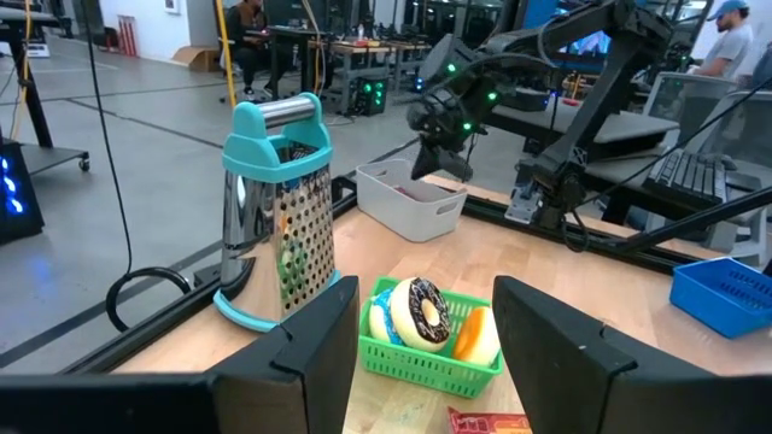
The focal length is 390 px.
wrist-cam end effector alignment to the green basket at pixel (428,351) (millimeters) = 30 right; 207 down
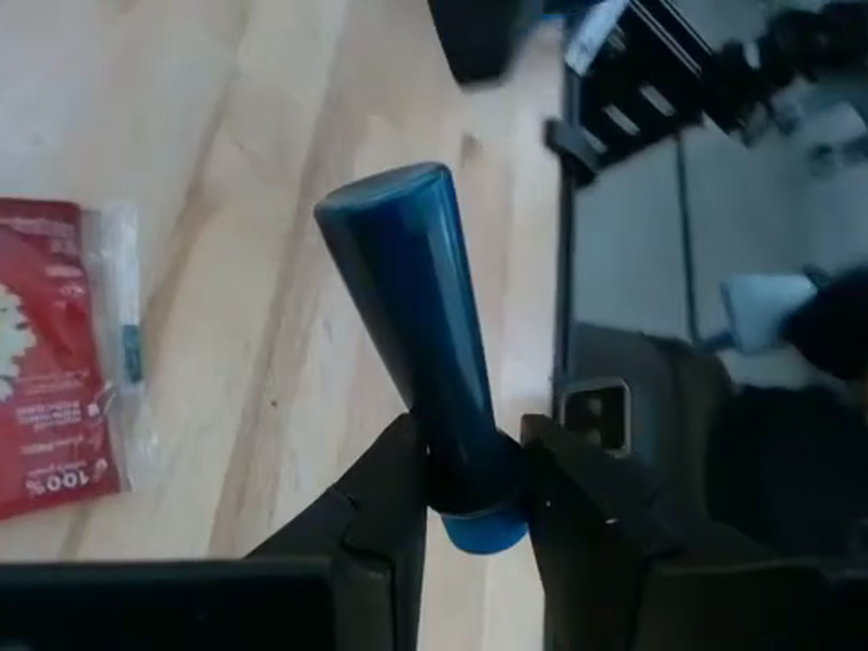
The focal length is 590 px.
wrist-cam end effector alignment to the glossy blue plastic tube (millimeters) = 9 left; 28 up
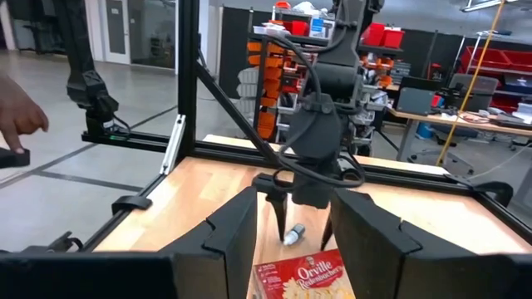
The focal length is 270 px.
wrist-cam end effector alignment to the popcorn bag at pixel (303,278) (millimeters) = 36 right; 221 down
